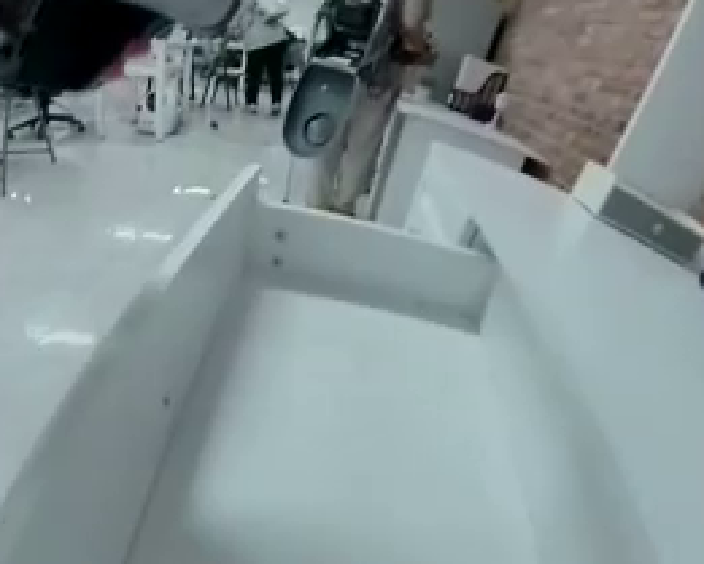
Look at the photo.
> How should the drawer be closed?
Push its front gently and straight
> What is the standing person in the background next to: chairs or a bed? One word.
Chairs
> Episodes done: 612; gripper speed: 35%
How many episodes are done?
612 episodes
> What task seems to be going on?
Unclear; perhaps reaching into an open drawer
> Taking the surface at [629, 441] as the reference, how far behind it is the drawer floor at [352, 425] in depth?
0.12 meters
